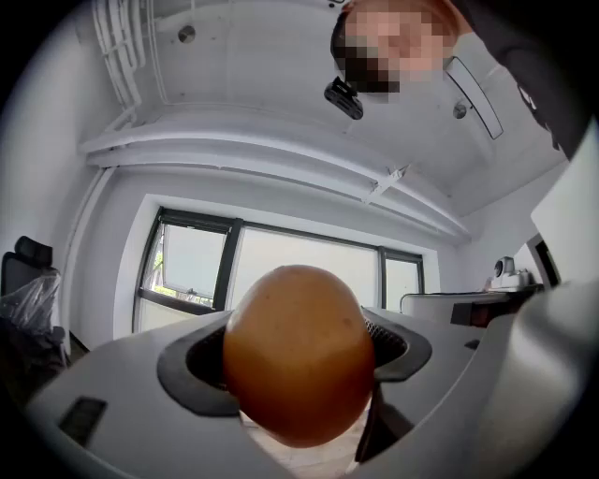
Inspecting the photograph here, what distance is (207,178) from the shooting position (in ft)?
3.366

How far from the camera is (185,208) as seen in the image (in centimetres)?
110.2

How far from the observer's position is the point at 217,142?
29.63 inches

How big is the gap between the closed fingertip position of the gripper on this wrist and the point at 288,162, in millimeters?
956

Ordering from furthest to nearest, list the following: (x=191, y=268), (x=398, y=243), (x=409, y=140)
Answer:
(x=398, y=243) > (x=191, y=268) > (x=409, y=140)

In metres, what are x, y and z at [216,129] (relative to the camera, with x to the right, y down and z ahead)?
(-0.467, -0.633, 0.608)

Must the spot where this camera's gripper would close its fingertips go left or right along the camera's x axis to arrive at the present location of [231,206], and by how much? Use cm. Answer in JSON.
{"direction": "left", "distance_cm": 54.0}

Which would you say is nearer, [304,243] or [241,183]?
[241,183]

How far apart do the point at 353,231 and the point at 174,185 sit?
1.656 metres

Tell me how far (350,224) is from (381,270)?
740 mm

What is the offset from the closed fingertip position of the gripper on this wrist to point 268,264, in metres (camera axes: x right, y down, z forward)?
(-0.302, 0.166, 1.195)

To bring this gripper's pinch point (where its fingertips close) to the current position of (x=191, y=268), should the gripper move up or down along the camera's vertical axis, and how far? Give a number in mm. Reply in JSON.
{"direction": "down", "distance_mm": 229}

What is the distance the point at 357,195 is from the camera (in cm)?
108.1

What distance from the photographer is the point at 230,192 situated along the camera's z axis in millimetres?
1046

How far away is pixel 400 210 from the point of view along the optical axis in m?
1.153

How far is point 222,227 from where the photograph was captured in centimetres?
121.7

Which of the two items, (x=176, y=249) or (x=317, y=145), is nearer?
(x=317, y=145)

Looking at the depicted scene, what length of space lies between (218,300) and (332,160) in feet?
4.409

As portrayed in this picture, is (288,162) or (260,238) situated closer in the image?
(288,162)

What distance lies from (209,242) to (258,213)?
0.633 m

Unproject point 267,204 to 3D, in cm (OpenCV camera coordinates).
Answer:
(-25.6, -29.3, 109.2)

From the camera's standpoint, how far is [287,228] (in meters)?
1.370

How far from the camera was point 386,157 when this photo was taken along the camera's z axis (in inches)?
32.34

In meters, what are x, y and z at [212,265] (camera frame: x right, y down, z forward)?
(-0.851, 0.239, 1.257)

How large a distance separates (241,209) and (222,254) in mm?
434

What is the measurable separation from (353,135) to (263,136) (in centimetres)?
56.7

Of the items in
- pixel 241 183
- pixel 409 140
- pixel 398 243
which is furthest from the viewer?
pixel 398 243
